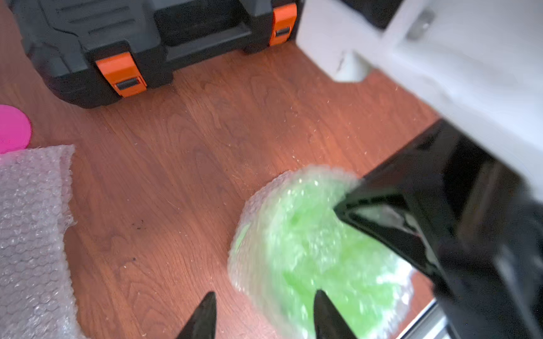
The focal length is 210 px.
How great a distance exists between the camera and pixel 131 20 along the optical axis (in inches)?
9.10

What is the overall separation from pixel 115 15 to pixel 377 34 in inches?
11.14

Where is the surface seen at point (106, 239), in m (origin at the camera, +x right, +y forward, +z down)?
(-0.194, 0.242, 0.077)

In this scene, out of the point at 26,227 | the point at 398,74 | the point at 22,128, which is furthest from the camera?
the point at 22,128

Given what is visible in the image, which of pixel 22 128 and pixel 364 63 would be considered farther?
pixel 22 128

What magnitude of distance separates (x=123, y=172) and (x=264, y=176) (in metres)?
0.180

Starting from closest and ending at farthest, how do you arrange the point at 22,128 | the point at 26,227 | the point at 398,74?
the point at 398,74 < the point at 26,227 < the point at 22,128

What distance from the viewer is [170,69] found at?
27.2cm

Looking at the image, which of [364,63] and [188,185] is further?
[188,185]

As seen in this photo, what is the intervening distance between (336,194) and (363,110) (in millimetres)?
254

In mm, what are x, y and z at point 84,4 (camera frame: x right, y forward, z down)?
(-200, 228, -165)

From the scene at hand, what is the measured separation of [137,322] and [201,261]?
88 mm

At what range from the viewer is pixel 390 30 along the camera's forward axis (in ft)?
0.217

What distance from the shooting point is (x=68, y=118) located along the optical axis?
26.7 centimetres

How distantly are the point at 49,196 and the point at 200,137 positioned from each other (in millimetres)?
179

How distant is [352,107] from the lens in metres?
0.351

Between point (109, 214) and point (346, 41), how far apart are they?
29.6cm

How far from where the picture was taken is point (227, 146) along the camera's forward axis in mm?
297

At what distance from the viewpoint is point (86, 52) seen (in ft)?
0.707

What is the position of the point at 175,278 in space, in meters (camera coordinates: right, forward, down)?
(-0.114, 0.245, 0.121)

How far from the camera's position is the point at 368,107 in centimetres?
35.7

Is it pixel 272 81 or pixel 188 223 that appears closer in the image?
pixel 188 223

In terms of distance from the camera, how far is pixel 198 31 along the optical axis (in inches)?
11.57
